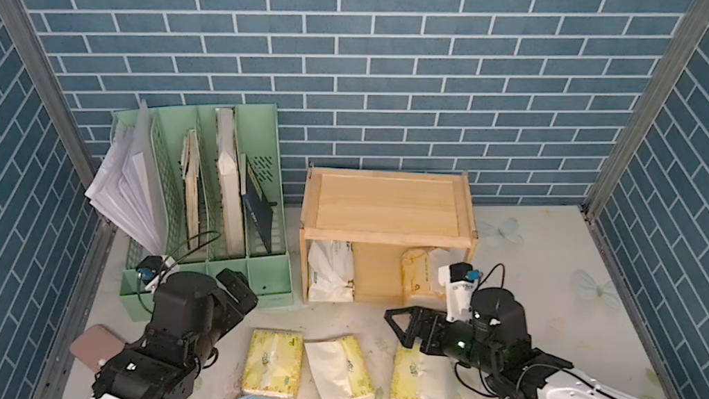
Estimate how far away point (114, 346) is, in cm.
97.5
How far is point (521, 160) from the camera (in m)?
1.18
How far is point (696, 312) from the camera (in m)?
0.93
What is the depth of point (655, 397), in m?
0.94
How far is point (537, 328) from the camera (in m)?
1.03
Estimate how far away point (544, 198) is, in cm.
127.9
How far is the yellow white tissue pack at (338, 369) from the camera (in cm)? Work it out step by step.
Endpoints: (313, 376), (364, 362)
Real size ≈ 9.7 cm
Apparent size = √((364 − 313)² + (376 − 362)²) = 53 px
Focal length ≈ 510 px
Distance from the camera = focal length × real size / apparent size = 510 × 9.7 / 53 = 93.3 cm
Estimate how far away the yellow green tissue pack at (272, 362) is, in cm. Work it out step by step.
Endpoints: (244, 358), (299, 365)
Real size ≈ 10.3 cm
Apparent size = √((299 − 244)² + (365 − 358)²) = 55 px
Distance from the camera = focal length × real size / apparent size = 510 × 10.3 / 55 = 95.5 cm
